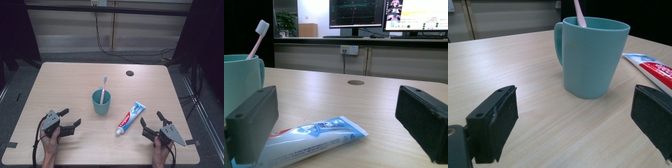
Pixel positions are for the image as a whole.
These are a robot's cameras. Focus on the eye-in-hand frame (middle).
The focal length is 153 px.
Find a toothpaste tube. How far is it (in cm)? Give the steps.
Position in the image: (316, 136)
Edge pixels: (292, 128), (303, 158)
Size in the image = sqrt((303 - 292)^2 + (158 - 128)^2) = 32 px
Actual size: about 3.6 cm
Distance = focal length * actual size / size in the image = 153 * 3.6 / 32 = 17.2 cm
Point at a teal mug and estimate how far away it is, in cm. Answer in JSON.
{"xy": [230, 85], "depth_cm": 22.0}
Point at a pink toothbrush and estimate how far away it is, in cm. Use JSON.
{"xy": [262, 27], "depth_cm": 27.7}
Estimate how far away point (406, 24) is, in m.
1.48
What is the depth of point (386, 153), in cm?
18.1
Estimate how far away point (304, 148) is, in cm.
16.4
